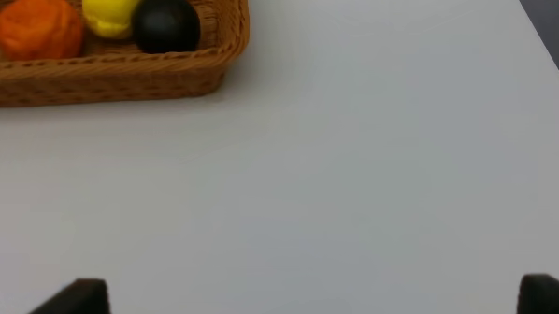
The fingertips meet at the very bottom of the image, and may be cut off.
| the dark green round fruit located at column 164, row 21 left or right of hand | left |
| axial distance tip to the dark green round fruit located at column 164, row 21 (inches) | 16.7 |
